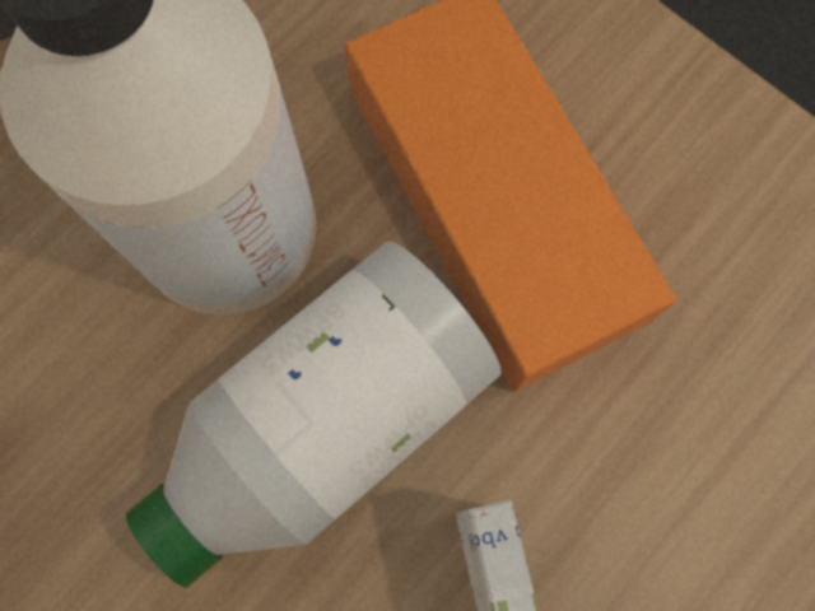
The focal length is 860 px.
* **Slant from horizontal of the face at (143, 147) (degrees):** 57
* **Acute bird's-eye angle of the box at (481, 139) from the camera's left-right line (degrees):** 63
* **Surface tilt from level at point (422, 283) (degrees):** 11
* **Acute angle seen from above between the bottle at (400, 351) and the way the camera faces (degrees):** 49
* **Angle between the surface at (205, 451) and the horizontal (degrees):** 39
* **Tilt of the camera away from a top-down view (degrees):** 14
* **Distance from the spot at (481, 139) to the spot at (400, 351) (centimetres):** 8.6
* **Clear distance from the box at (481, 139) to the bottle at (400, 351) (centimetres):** 0.6
